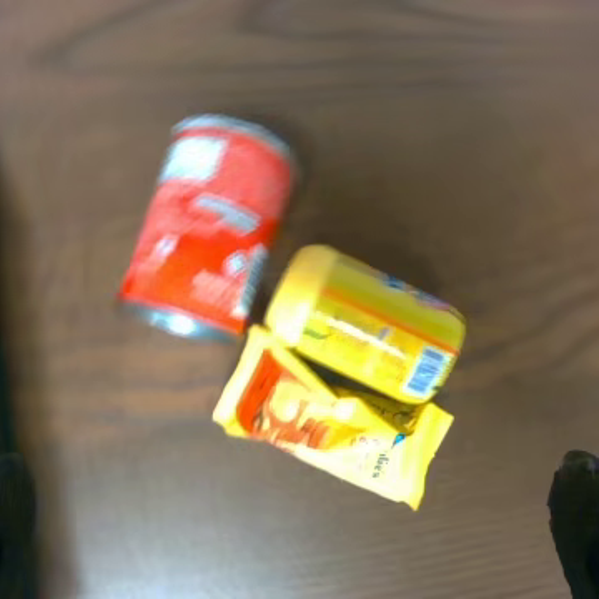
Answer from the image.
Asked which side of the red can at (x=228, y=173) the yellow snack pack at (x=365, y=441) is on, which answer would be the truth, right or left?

right

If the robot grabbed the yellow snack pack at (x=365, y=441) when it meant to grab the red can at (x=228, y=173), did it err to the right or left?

right

